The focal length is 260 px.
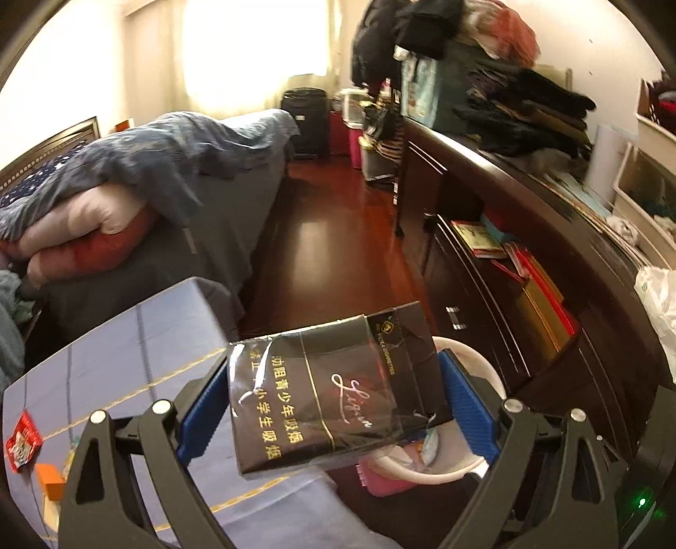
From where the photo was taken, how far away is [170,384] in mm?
228

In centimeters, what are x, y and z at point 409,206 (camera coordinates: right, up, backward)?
(31.7, 33.5, -110.9)

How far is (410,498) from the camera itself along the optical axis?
1.605ft

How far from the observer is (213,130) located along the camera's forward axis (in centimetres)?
54.2

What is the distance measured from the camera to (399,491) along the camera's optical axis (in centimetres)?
42.0

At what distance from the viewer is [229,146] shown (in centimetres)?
62.1

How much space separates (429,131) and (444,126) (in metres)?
0.086

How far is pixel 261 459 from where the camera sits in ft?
0.234

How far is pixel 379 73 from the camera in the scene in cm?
105.2

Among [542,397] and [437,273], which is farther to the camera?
[437,273]

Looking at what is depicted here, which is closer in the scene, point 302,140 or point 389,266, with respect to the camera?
point 389,266

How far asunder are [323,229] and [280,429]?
4.599 ft

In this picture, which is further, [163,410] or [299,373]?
[299,373]

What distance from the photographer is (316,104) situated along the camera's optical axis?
2063 millimetres

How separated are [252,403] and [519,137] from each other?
0.576m

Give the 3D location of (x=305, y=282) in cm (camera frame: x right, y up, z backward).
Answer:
(-14.5, -0.8, -111.4)

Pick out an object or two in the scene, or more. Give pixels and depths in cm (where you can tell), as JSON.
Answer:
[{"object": "black cigarette pack", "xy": [334, 389], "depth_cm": 9.0}, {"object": "dark cabinet", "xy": [528, 275]}, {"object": "orange block", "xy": [51, 482]}, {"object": "white waste bin", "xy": [465, 460], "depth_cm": 28.5}, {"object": "blue-covered table", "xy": [127, 359], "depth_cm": 24.3}, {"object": "bed", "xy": [169, 190], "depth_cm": 34.7}]

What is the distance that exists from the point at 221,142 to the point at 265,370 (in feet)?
2.255
